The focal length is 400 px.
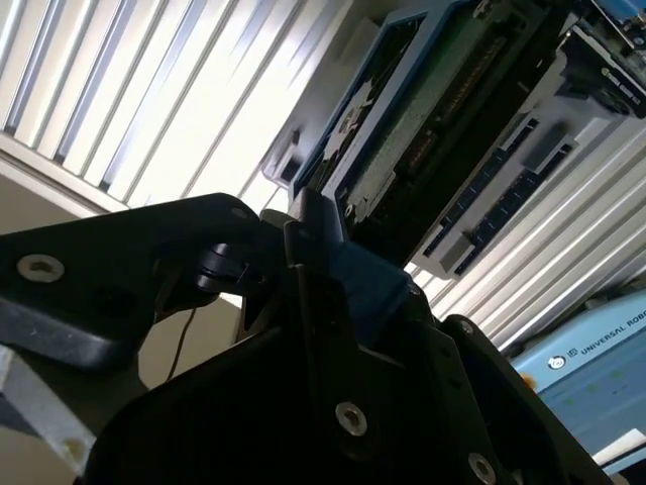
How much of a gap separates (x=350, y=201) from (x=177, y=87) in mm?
235

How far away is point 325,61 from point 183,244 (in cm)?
25.2

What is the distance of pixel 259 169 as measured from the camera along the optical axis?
1.112 feet

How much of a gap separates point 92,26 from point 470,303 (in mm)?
404

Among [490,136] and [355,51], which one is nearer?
[490,136]

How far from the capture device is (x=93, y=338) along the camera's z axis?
2.47 inches

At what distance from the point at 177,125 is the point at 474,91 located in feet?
0.883

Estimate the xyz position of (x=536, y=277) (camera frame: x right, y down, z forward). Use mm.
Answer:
(211, 35, 391)

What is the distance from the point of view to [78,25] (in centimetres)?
29.0

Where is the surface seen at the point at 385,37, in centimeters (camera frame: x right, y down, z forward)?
(3.1, -10.2, 19.8)

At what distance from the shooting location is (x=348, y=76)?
305 millimetres

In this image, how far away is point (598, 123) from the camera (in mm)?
324

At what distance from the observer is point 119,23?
11.39 inches

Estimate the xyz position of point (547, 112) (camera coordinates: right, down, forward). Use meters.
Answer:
(0.177, -0.101, 0.311)

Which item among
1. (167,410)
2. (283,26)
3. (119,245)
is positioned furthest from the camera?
(283,26)

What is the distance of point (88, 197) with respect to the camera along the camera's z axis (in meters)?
0.349

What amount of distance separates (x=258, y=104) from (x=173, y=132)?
2.94 inches

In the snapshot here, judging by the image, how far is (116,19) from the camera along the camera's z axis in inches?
11.34

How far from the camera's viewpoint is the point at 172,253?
0.300 ft

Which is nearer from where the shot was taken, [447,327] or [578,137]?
[447,327]

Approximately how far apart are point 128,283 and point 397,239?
77 millimetres

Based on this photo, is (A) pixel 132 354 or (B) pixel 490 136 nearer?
(A) pixel 132 354

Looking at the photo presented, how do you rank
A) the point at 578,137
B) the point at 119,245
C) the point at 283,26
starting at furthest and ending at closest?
1. the point at 578,137
2. the point at 283,26
3. the point at 119,245
